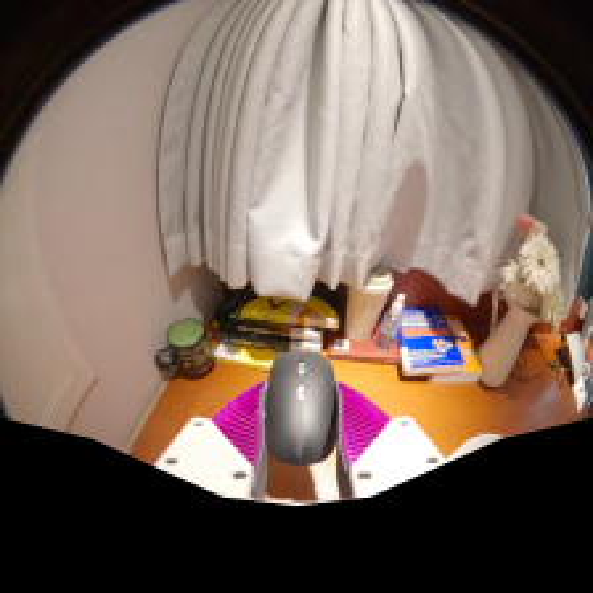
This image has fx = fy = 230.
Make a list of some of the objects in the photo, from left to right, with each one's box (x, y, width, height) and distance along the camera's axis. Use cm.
green mug: [154, 320, 60, 59]; 38.2 cm
red book: [328, 326, 72, 39]; 49.0 cm
beige cup: [344, 265, 50, 77]; 45.7 cm
clear plastic bottle: [376, 294, 29, 55]; 43.7 cm
blue book: [397, 307, 66, 69]; 45.5 cm

